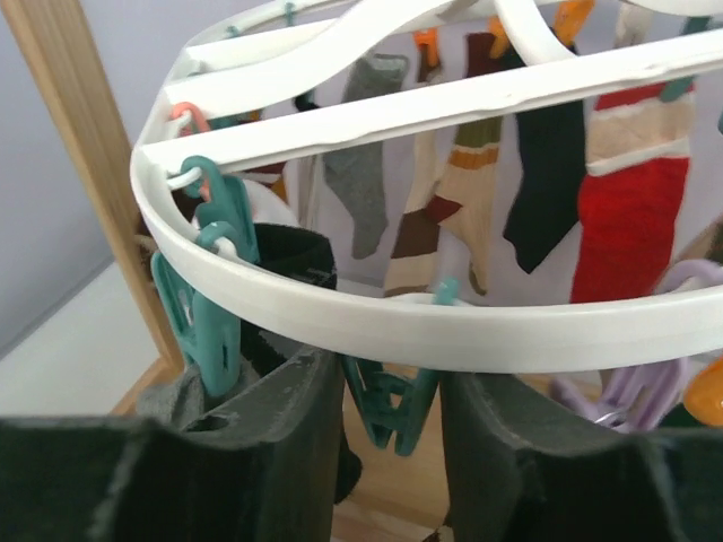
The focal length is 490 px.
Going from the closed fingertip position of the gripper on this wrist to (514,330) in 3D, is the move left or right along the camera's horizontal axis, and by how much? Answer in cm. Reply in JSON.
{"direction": "right", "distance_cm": 2.1}

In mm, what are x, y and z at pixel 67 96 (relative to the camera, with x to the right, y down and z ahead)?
(-202, -120, 349)

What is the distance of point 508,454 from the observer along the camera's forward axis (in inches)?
2.47

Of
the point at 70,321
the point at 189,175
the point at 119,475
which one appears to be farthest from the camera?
the point at 70,321

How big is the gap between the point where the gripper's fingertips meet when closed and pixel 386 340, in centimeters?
4.5

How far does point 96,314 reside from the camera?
703mm

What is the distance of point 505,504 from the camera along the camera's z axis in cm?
6.6

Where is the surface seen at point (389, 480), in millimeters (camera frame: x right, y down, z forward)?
(30, 223, 517)

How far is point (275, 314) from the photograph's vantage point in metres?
0.115

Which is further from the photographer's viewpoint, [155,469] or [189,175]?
[189,175]

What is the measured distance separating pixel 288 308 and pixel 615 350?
71 mm

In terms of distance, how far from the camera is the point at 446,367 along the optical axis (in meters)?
0.104

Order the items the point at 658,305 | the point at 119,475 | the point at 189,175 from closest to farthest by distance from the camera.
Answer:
the point at 119,475
the point at 658,305
the point at 189,175

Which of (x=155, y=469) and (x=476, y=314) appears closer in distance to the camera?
(x=155, y=469)

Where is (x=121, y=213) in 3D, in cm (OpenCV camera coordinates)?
(-19.9, -4.7, 42.0)

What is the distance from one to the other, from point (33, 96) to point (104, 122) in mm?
401

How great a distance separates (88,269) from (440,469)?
64.8cm

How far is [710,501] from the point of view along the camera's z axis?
0.097ft

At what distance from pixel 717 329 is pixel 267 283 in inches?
3.85

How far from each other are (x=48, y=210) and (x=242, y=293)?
762mm

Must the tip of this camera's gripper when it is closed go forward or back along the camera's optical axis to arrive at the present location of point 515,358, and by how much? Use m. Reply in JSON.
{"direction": "back", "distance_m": 0.051}

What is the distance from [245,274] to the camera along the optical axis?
11.6 cm

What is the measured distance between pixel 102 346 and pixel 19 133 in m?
0.302

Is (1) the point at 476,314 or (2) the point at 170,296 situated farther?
(2) the point at 170,296

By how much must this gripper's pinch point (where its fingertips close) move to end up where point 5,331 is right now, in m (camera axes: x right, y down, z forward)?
(-0.510, 0.068, 0.570)

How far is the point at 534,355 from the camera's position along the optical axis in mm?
97

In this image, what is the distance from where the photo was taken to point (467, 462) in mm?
98
